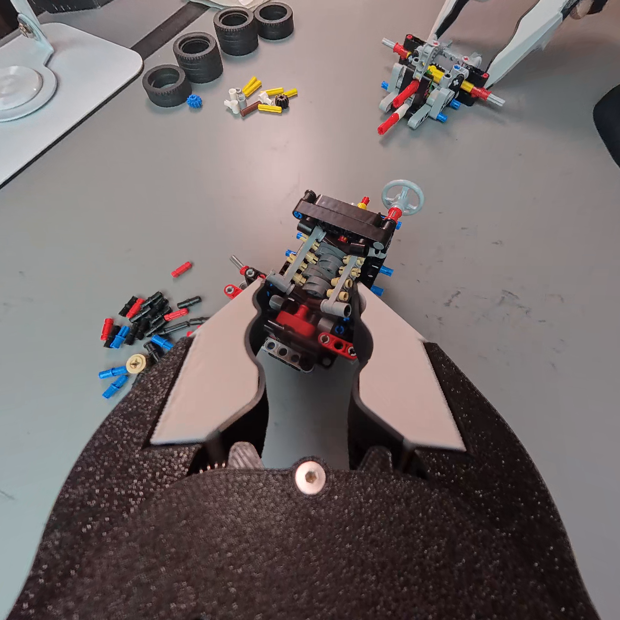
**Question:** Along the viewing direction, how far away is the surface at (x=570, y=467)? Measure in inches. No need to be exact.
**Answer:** 6 in.

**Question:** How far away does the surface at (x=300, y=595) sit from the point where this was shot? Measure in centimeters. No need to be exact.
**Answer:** 4 cm.

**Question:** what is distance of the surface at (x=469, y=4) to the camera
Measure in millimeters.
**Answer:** 308 mm.

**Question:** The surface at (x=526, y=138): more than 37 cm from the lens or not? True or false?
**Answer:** False.

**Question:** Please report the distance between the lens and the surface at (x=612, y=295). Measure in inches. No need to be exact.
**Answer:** 7 in.

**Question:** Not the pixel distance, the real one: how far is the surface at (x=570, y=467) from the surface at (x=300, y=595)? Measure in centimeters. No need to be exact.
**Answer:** 19 cm.

